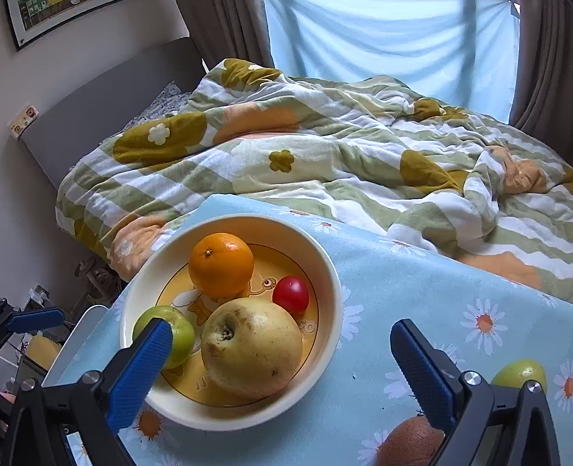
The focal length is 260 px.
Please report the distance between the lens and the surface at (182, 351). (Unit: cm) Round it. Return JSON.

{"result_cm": 18}

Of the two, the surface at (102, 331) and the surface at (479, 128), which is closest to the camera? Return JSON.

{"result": "surface at (102, 331)"}

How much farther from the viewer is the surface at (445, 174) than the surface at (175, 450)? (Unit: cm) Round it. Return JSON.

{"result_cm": 38}

